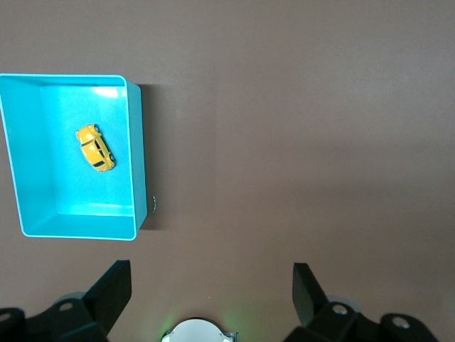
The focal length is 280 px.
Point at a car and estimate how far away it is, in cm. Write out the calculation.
Position in the image: (96, 149)
Edges: (83, 126), (105, 170)
Apparent span = √((105 - 83)² + (170 - 126)²) = 49 px
Physical span ≈ 10.4 cm
Depth = focal length × physical span / apparent span = 280 × 10.4 / 49 = 59.4 cm
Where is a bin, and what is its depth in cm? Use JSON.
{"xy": [136, 164], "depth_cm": 56.1}
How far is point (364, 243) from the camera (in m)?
0.663
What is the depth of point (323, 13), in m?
0.548
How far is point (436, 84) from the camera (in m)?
0.574
